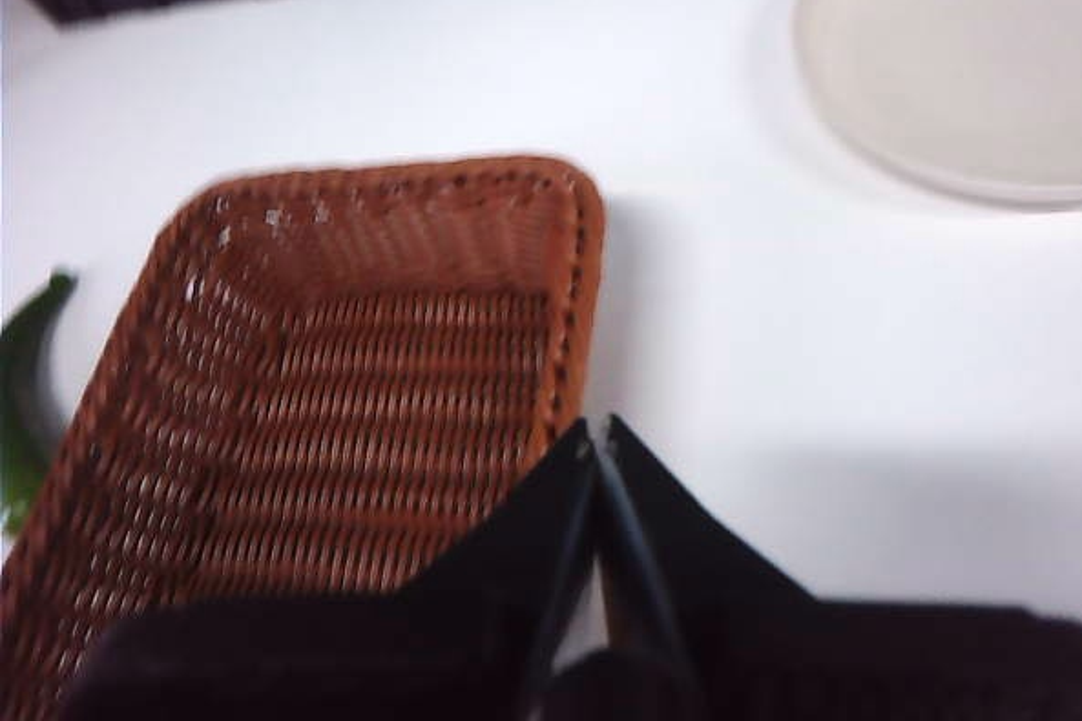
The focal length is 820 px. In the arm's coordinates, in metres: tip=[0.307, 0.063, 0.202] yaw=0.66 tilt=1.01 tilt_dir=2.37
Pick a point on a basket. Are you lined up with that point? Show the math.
Basket: at (347, 351)
Going straight down, the gripper lands at: (709, 664)
Offset right in the image ≈ -0.151 m
Offset up in the image ≈ 0.131 m
Image right, in the arm's axes = (cos(yaw), sin(yaw)) = (cos(0.66), sin(0.66)) = (0.790, 0.613)
Image up, in the arm's axes = (-sin(yaw), cos(yaw)) = (-0.613, 0.790)
Move = offset right × image right + offset up × image up = -0.151 × (0.790, 0.613) + 0.131 × (-0.613, 0.790) = (-0.200, 0.011) m
Goal = tip + move = (0.307, 0.063) + (-0.200, 0.011) = (0.107, 0.074) m
Length of the move = √((-0.200)² + 0.011²) = 0.200 m
Lined up (within 0.02 m)? 0.200 ≥ 0.02, so no
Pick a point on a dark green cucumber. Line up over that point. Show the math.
Dark green cucumber: at (26, 428)
Going straight down, the gripper lands at: (709, 664)
Offset right in the image ≈ -0.309 m
Offset up in the image ≈ 0.109 m
Image right, in the arm's axes = (cos(yaw), sin(yaw)) = (cos(0.66), sin(0.66)) = (0.790, 0.613)
Image up, in the arm's axes = (-sin(yaw), cos(yaw)) = (-0.613, 0.790)
Move = offset right × image right + offset up × image up = -0.309 × (0.790, 0.613) + 0.109 × (-0.613, 0.790) = (-0.311, -0.103) m
Goal = tip + move = (0.307, 0.063) + (-0.311, -0.103) = (-0.004, -0.040) m
Length of the move = √((-0.311)² + (-0.103)²) = 0.328 m
Lined up to begin with (within 0.02 m)? 0.328 ≥ 0.02, so no
